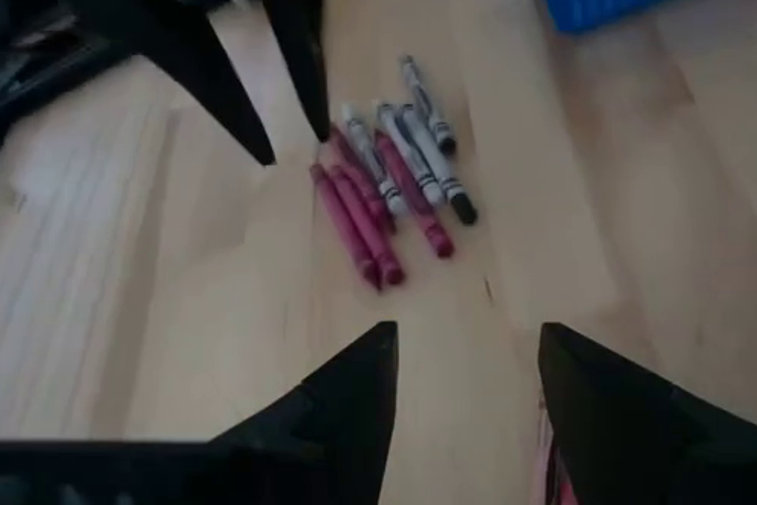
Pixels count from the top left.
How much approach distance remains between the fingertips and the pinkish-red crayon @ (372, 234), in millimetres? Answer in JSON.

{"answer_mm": 122}

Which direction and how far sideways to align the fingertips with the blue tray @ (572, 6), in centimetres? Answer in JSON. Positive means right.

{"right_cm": 5.5}

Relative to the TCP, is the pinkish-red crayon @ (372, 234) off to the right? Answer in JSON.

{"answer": false}

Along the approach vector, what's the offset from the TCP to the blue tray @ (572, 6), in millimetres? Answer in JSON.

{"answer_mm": 155}

